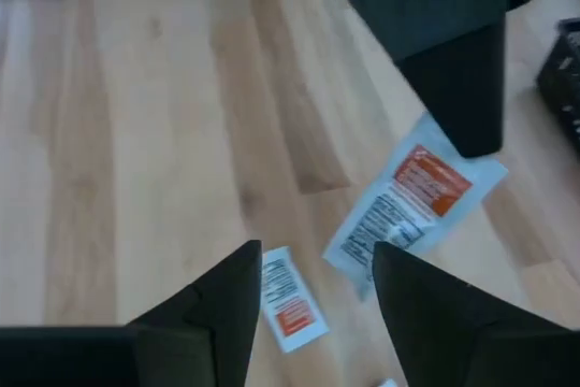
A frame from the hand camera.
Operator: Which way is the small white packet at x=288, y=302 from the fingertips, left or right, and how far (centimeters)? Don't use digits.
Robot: Left: one centimetre
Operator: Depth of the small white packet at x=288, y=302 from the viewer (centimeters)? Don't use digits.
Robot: Twenty-two centimetres
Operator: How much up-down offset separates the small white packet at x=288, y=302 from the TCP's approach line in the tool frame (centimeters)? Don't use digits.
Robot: Down: nine centimetres
